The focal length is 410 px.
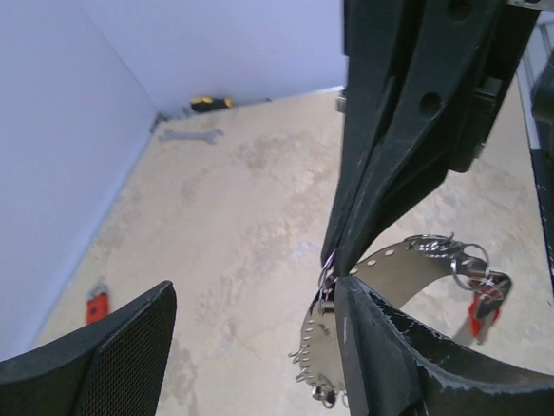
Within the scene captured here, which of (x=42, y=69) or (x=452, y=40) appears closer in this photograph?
(x=452, y=40)

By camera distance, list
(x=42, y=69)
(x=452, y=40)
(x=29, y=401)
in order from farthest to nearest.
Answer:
(x=42, y=69) > (x=452, y=40) > (x=29, y=401)

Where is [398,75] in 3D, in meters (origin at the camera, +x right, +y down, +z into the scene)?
(0.047, -0.051, 0.157)

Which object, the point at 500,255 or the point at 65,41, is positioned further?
the point at 65,41

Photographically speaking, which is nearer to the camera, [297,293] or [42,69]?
[297,293]

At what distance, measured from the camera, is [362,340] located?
0.383 feet

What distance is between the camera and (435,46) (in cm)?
14.1

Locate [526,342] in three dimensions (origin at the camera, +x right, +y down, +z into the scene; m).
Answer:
(0.238, 0.127, 0.378)

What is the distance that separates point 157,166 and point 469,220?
591 mm

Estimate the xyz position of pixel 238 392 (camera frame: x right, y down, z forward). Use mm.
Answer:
(-44, 209, 457)

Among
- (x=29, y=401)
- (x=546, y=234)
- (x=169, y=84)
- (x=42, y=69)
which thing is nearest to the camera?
(x=29, y=401)

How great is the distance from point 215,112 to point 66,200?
1.105 ft

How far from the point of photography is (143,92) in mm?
949

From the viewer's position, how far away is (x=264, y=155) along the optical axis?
0.710m

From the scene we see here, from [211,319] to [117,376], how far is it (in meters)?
0.459

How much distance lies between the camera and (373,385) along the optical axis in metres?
0.105

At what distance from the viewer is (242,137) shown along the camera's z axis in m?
0.773

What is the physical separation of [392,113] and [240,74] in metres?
0.740

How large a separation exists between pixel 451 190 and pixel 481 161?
0.194 feet

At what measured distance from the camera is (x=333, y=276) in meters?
0.181

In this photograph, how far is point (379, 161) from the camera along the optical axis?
16.2 centimetres

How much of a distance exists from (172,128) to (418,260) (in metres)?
0.799

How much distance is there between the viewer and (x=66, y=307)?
0.663 metres
